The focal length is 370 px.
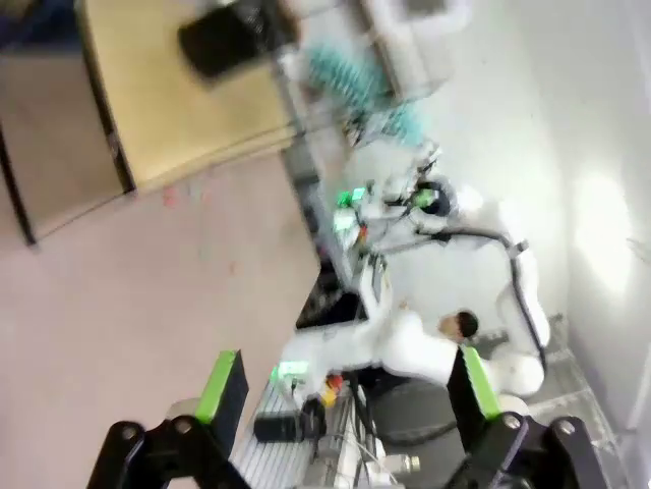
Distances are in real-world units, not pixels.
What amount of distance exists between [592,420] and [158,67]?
11.832 ft

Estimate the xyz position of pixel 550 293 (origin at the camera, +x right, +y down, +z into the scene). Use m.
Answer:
(2.409, 0.471, 3.444)

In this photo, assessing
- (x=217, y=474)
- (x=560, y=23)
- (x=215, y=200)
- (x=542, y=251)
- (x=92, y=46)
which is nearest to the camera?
(x=217, y=474)

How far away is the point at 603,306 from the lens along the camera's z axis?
253.3cm

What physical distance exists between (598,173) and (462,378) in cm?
298.3

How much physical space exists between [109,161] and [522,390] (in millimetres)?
995

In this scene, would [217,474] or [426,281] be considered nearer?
[217,474]

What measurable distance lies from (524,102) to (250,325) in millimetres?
3341

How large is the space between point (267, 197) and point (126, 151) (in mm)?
630

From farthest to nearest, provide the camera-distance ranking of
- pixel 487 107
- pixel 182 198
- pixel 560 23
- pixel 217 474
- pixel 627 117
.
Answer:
pixel 487 107 > pixel 560 23 > pixel 627 117 > pixel 182 198 > pixel 217 474

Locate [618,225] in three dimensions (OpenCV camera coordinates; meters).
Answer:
(2.147, -0.178, 2.103)

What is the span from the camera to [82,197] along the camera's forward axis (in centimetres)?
34.3

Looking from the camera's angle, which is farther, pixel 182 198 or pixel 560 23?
pixel 560 23

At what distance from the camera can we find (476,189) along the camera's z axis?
10.648 ft

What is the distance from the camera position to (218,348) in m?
0.522

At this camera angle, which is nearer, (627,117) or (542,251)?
(627,117)

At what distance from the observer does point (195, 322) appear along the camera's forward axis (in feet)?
1.608

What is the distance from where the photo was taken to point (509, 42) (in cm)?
271.4

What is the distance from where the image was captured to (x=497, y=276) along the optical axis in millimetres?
3575

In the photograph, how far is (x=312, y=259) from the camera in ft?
3.456

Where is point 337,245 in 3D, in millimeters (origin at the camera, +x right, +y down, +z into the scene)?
(59, -27, 2014)

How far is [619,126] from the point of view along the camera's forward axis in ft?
5.772

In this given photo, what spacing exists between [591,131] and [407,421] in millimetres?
2921
